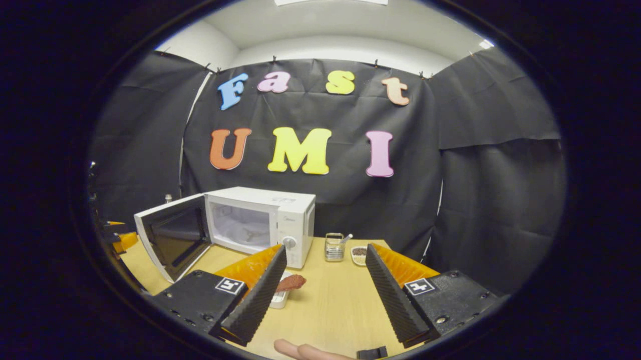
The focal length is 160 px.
closest to lens, the surface at (x=353, y=265) or the surface at (x=416, y=146) - The surface at (x=353, y=265).
the surface at (x=331, y=205) depth estimate - 89.5 cm.
the surface at (x=284, y=151) → the surface at (x=397, y=95) length - 87.9 cm.
distance from camera to the surface at (x=397, y=95) - 86.0 cm.
depth to the surface at (x=284, y=151) - 91.0 cm.
the surface at (x=209, y=165) depth - 83.8 cm.
